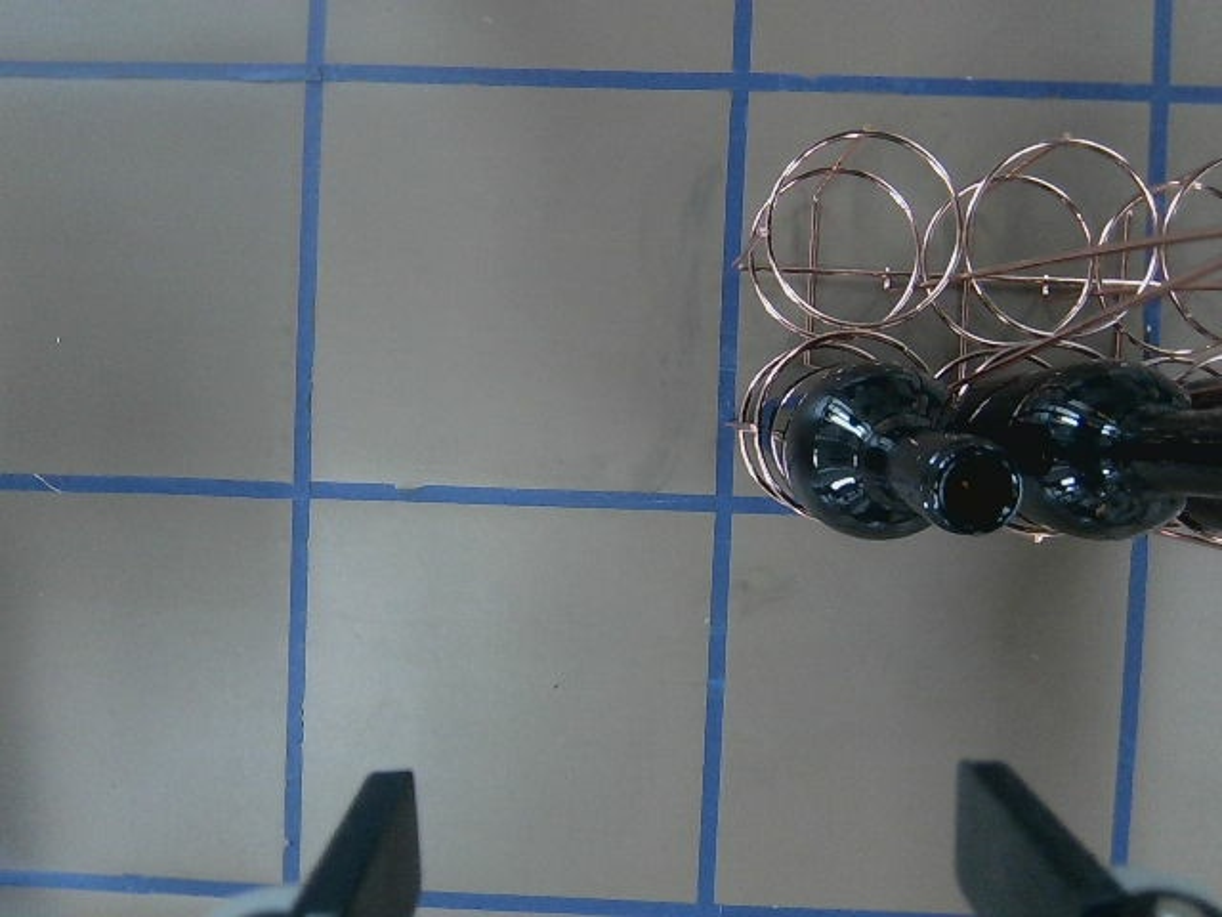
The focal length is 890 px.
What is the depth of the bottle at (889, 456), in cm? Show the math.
Actual span ≈ 6.6 cm
Opposite edges: (884, 365), (895, 535)
Apparent span = √((895 − 884)² + (535 − 365)²) = 170 px
Depth = focal length × actual span / apparent span = 890 × 6.6 / 170 = 34.6 cm
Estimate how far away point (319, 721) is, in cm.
52.1
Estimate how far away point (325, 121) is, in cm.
50.3
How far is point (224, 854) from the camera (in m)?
0.526
